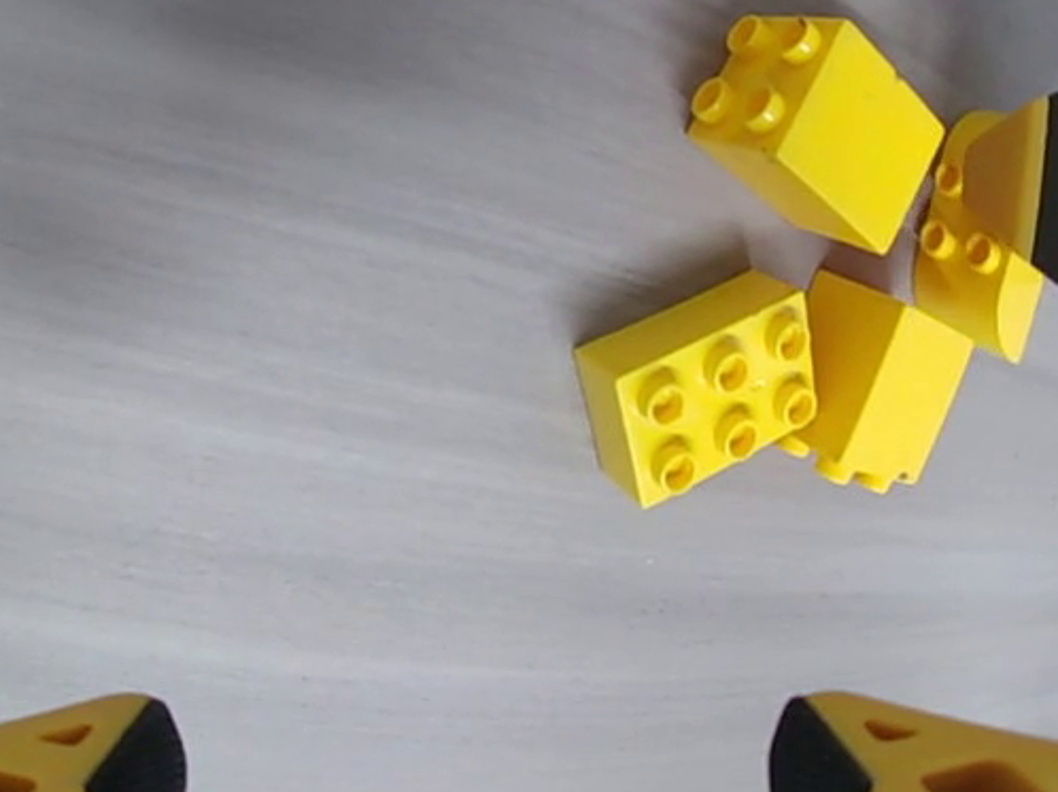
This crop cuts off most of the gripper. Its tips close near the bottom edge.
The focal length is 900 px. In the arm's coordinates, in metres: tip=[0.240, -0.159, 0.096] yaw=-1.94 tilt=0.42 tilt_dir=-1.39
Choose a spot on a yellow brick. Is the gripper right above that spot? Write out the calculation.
Yellow brick: at (889, 368)
Where the gripper would land: (292, 464)
Gap right in the picture ≈ 0.122 m
Gap up in the picture ≈ 0.017 m
Picture right, in the arm's axes = (cos(yaw), sin(yaw)) = (cos(-1.94), sin(-1.94)) = (-0.361, -0.933)
Picture up, in the arm's axes = (-sin(yaw), cos(yaw)) = (0.933, -0.361)
Move = gap right × picture right + gap up × picture up = 0.122 × (-0.361, -0.933) + 0.017 × (0.933, -0.361) = (-0.028, -0.120) m
Goal = tip + move = (0.240, -0.159) + (-0.028, -0.120) = (0.212, -0.279) m
Length of the move = √((-0.028)² + (-0.120)²) = 0.123 m
Lined up (within 0.02 m)? 0.123 ≥ 0.02, so no
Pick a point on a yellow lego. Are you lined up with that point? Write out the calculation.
Yellow lego: at (806, 113)
Where the gripper would land: (292, 464)
Gap right in the picture ≈ 0.089 m
Gap up in the picture ≈ 0.070 m
Picture right, in the arm's axes = (cos(yaw), sin(yaw)) = (cos(-1.94), sin(-1.94)) = (-0.361, -0.933)
Picture up, in the arm's axes = (-sin(yaw), cos(yaw)) = (0.933, -0.361)
Move = gap right × picture right + gap up × picture up = 0.089 × (-0.361, -0.933) + 0.070 × (0.933, -0.361) = (0.033, -0.108) m
Goal = tip + move = (0.240, -0.159) + (0.033, -0.108) = (0.273, -0.267) m
Length of the move = √(0.033² + (-0.108)²) = 0.113 m
Lined up (within 0.02 m)? 0.113 ≥ 0.02, so no
